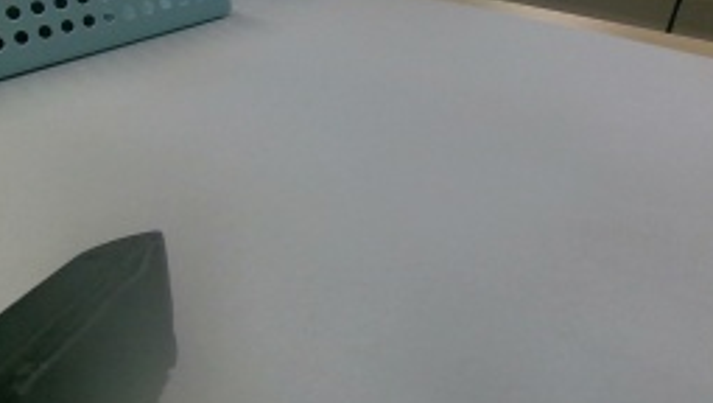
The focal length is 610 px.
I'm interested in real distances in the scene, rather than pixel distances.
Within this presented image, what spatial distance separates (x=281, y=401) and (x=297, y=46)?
1.022 feet

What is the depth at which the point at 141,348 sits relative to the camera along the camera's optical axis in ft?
0.255

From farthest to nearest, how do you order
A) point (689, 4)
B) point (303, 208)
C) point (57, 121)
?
point (689, 4) → point (57, 121) → point (303, 208)

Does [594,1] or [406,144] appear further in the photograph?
[594,1]

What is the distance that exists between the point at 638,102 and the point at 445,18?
0.192 metres

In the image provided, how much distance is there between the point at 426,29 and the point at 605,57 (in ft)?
0.441

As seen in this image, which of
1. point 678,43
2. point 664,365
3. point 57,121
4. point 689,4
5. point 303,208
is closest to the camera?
point 664,365

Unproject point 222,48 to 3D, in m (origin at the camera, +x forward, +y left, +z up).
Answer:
(0.440, 0.094, 0.108)

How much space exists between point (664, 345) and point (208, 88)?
29.5 centimetres

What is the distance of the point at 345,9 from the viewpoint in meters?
0.513

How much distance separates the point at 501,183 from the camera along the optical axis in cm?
27.6

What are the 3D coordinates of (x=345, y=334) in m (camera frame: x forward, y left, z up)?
(0.203, 0.003, -0.044)

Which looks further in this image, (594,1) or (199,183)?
(594,1)

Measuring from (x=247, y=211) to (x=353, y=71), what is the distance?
0.537 feet

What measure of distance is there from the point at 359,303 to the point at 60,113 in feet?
0.788

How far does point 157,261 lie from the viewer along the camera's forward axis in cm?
8.3

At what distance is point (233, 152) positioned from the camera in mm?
313

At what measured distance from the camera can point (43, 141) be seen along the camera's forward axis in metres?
0.332

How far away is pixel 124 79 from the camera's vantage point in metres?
0.400

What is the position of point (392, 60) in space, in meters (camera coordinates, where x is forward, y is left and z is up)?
(0.410, -0.025, 0.095)

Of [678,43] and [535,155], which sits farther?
[678,43]

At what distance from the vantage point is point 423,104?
13.76 inches

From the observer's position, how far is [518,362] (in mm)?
188
